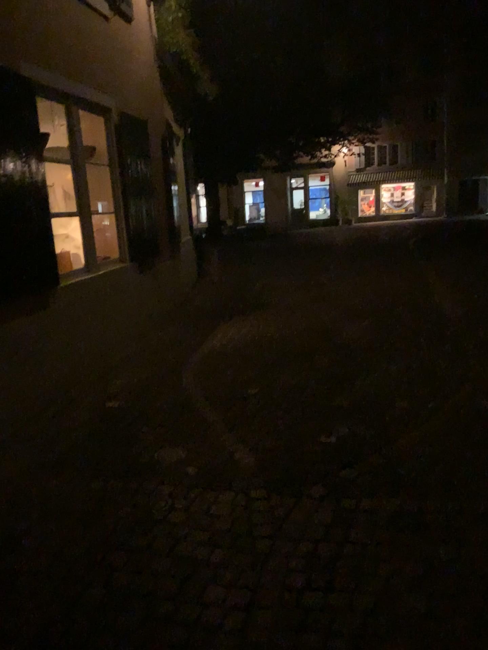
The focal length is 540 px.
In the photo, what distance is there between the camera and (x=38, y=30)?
388cm

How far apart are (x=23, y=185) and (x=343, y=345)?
117 inches

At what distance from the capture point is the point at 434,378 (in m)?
4.03

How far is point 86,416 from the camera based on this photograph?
3707 millimetres

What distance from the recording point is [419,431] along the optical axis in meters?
3.19

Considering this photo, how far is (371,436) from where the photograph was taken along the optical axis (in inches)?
126

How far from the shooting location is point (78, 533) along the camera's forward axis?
2447 millimetres

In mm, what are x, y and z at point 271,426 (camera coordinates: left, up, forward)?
(-185, -693, 3455)

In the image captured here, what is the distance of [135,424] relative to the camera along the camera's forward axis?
140 inches

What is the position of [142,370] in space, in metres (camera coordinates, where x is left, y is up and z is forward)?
(0.85, -0.45, 4.57)

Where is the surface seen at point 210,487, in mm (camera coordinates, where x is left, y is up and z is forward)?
(164, -869, 2779)

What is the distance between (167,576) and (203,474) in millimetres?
773

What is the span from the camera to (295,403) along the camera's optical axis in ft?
12.4

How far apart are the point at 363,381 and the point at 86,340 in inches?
89.7

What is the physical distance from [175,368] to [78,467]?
1700mm

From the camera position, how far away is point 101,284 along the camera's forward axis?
4.84 meters
